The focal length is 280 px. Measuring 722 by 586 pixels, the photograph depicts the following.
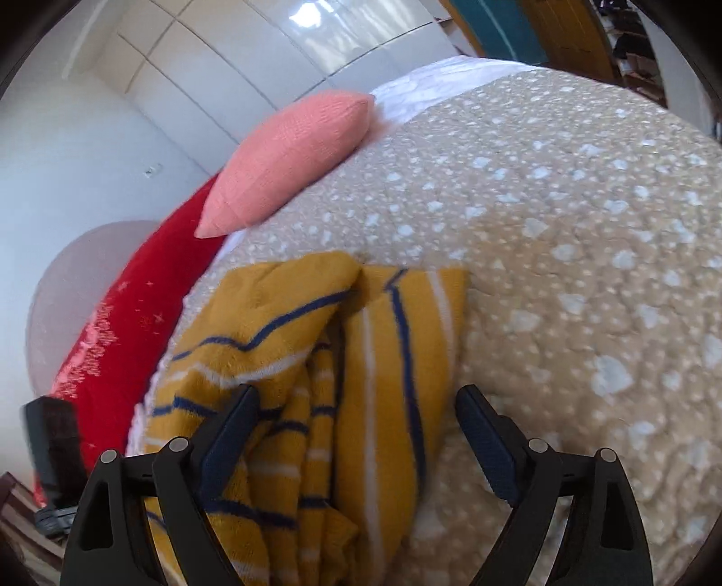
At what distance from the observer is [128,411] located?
0.443m

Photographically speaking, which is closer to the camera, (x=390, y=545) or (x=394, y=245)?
(x=390, y=545)

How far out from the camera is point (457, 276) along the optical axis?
12.0cm

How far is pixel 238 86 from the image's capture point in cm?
136.7

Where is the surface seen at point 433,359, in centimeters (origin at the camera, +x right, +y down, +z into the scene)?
(3.1, 2.0, 10.5)

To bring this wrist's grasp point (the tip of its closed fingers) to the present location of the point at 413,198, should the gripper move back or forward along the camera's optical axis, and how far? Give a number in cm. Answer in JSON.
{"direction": "forward", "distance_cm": 6.1}

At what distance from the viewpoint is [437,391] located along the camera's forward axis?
0.325 ft

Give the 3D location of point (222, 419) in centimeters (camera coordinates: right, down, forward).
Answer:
(-4.2, 3.4, 7.5)

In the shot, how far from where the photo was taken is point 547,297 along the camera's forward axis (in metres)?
0.089

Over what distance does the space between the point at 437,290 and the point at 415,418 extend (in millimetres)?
56

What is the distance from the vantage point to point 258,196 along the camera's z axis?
17.14 inches

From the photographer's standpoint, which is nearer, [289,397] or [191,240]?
[289,397]

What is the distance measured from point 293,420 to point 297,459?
1.6 centimetres

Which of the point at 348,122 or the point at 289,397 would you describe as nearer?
the point at 289,397

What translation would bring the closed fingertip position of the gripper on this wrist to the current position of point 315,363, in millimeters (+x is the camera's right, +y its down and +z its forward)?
(-19, -13, -7)

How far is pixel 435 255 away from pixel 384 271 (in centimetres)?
3.0

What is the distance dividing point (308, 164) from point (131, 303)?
1.646 ft

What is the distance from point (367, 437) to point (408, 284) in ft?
0.232

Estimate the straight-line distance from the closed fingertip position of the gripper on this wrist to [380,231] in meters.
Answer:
0.112

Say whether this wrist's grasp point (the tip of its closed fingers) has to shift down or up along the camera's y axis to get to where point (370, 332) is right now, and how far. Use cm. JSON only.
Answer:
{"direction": "up", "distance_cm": 2.6}

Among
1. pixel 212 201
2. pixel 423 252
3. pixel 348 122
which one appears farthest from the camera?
pixel 212 201

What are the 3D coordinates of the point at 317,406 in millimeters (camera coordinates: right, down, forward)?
(-16, 40, 110)

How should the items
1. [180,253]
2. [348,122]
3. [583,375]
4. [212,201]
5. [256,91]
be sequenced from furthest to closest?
1. [256,91]
2. [180,253]
3. [212,201]
4. [348,122]
5. [583,375]

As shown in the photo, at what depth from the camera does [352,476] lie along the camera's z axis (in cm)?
9.2

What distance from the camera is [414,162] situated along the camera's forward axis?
22.4 centimetres

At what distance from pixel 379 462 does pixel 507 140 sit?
0.222 metres

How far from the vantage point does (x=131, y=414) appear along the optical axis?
447 millimetres
